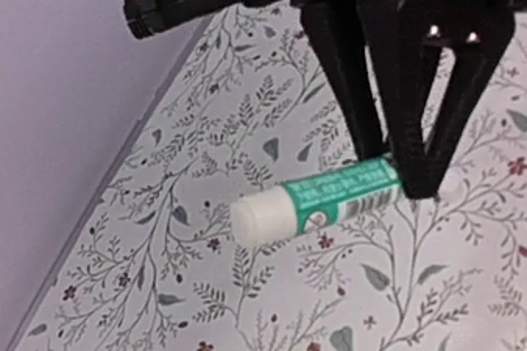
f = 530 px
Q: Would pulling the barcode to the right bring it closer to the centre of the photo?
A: no
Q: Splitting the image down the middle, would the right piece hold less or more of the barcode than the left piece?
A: more
